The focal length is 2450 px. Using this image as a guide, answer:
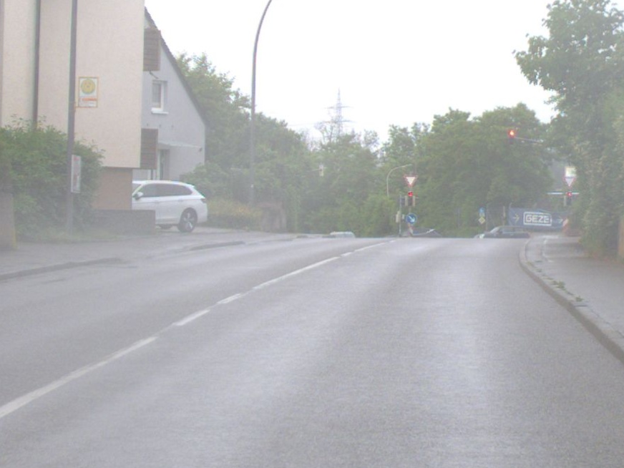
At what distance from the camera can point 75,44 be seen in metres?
63.8

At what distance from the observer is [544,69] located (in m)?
44.8

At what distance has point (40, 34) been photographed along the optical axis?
60.7 metres

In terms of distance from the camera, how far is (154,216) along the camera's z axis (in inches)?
2510

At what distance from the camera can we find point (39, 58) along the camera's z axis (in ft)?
199

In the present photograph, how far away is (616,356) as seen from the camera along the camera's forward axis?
65.2ft

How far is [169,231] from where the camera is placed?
6371cm

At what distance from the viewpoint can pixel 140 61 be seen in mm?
65607

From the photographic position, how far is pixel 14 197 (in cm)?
4446
